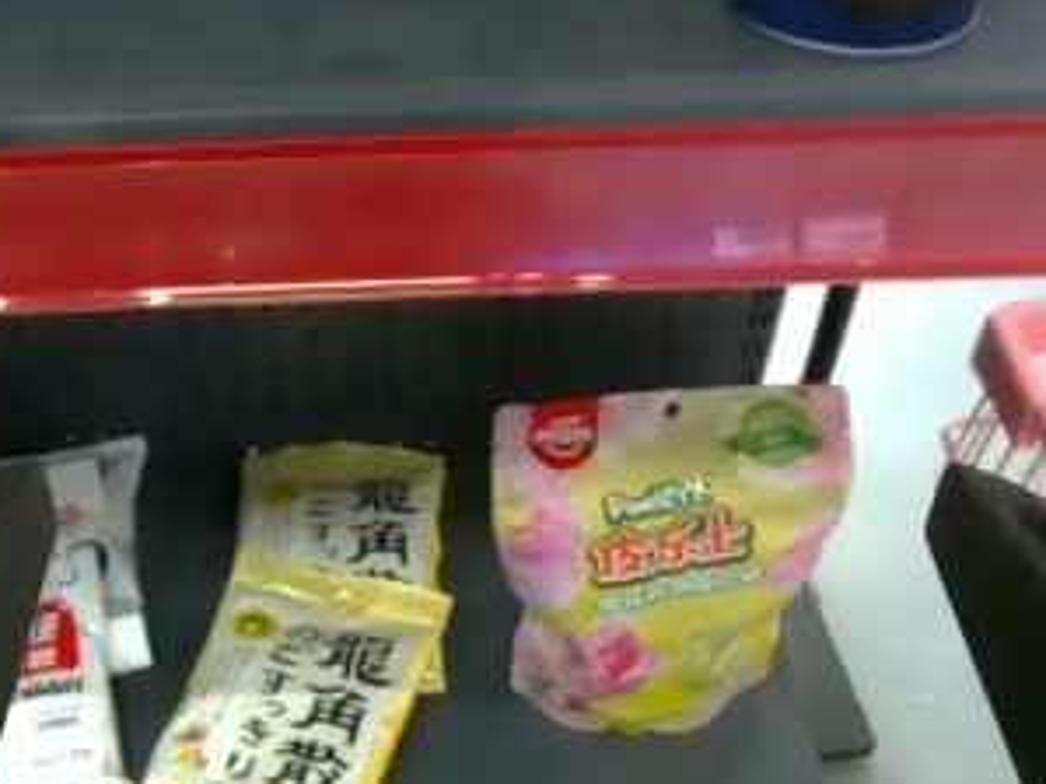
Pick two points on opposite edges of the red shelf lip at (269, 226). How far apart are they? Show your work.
True size: about 3.8 cm
Opposite edges: (266, 142), (272, 303)
Apparent size = sqrt((272 - 266)^2 + (303 - 142)^2) = 161 px
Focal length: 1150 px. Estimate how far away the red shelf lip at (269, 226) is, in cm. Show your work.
Depth = focal length * true size / apparent size = 1150 * 3.8 / 161 = 27.1 cm
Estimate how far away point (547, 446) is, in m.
0.539
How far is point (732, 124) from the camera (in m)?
0.276
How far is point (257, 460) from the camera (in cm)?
75.4
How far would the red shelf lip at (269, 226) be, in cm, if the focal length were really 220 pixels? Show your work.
Depth = focal length * true size / apparent size = 220 * 3.8 / 161 = 5.2 cm
